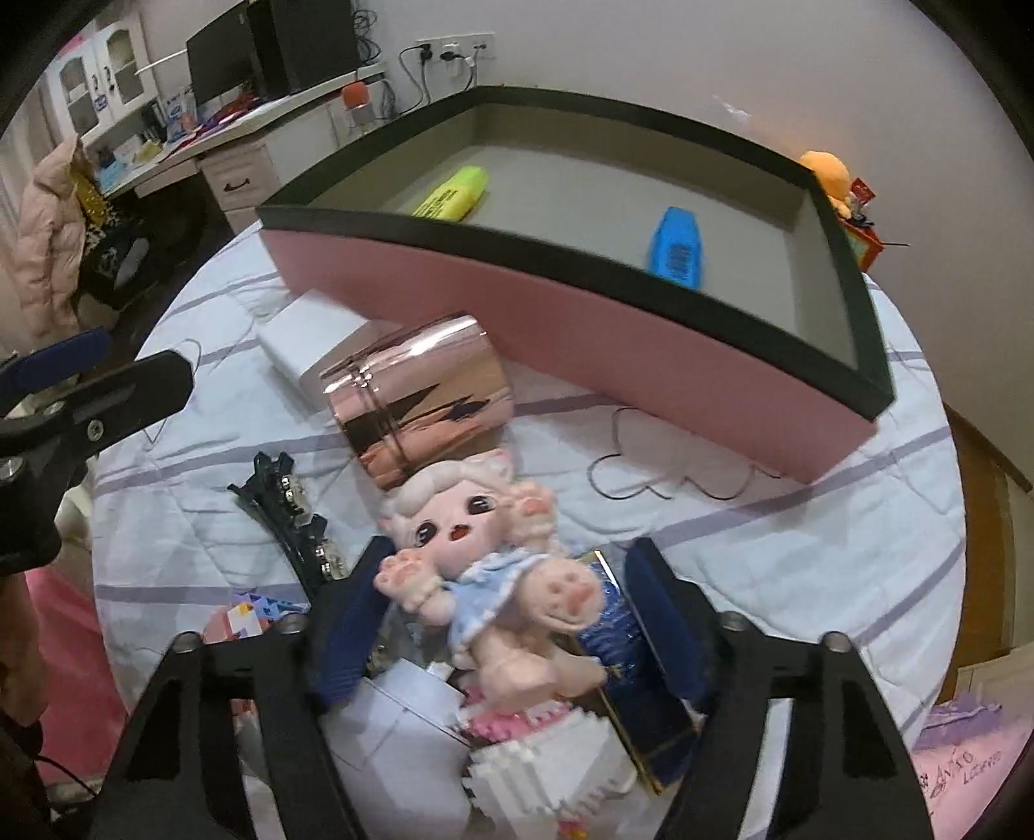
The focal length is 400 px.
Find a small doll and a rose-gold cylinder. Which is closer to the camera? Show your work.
Small doll: pixel (479, 564), depth ≈ 9.1 cm
Rose-gold cylinder: pixel (418, 395), depth ≈ 11.7 cm
Comparison: 9.1 < 11.7
Answer: small doll
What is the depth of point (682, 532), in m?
0.125
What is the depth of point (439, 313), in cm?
15.6
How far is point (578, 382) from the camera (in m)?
0.152
